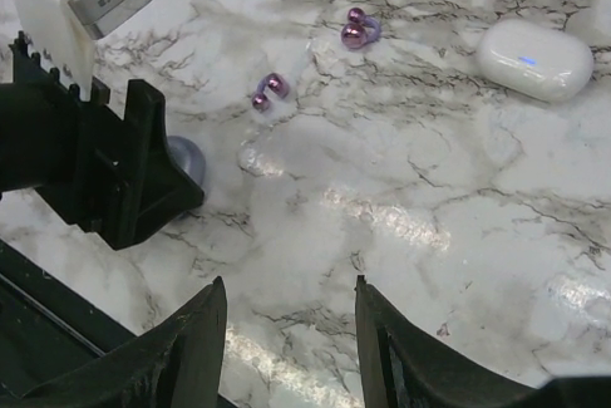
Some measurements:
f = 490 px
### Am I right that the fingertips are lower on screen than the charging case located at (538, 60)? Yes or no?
Yes.

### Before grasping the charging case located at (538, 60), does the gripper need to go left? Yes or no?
No

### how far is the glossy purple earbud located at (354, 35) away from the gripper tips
Something like 0.251 metres.

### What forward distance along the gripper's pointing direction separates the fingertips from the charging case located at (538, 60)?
Roughly 0.177 metres ahead of the tips.

